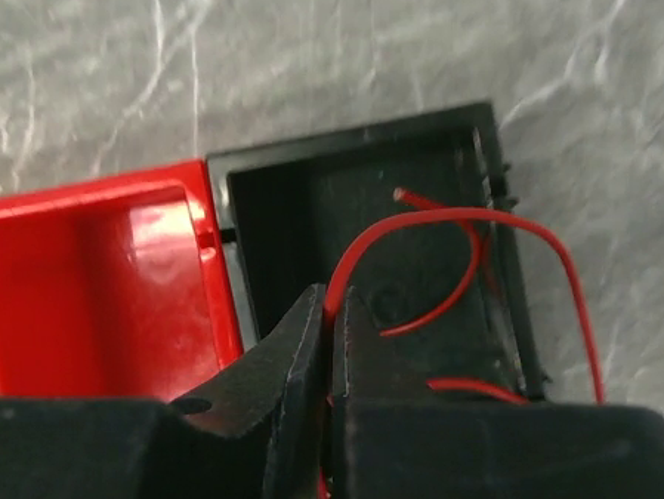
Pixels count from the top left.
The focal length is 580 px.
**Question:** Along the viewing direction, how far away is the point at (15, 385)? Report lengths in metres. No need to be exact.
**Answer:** Roughly 0.27 metres from the viewpoint.

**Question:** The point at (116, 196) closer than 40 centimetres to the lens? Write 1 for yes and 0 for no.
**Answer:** 1

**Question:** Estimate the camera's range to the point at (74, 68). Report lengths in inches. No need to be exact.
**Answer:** I'd say 13 inches.

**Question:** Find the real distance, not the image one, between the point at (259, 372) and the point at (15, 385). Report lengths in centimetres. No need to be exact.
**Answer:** Estimated: 23 centimetres.

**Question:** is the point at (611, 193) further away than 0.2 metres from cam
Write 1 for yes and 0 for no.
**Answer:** 1

